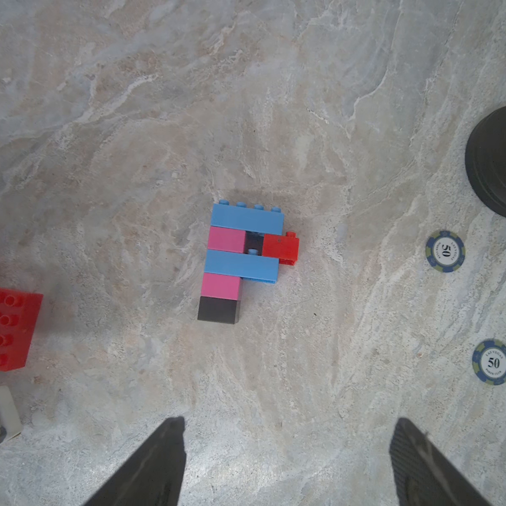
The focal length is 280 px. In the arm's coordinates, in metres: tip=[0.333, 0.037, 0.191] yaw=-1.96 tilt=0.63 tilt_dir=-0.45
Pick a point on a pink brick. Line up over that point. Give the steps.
Pink brick: pixel (222, 287)
Spot straight below the gripper: (278, 358)
Gap right in the picture ≈ -0.049 m
Gap up in the picture ≈ 0.060 m
Picture right, in the arm's axes = (cos(yaw), sin(yaw)) = (cos(-1.96), sin(-1.96)) = (-0.379, -0.925)
Picture up, in the arm's axes = (-sin(yaw), cos(yaw)) = (0.925, -0.379)
Move = gap right · picture right + gap up · picture up = -0.049 · (-0.379, -0.925) + 0.060 · (0.925, -0.379) = (0.074, 0.023) m
Target = tip + move = (0.333, 0.037) + (0.074, 0.023) = (0.407, 0.060) m
Length of the move = √(0.074² + 0.023²) = 0.077 m
Already lined up (within 0.02 m)? 0.077 ≥ 0.02, so no
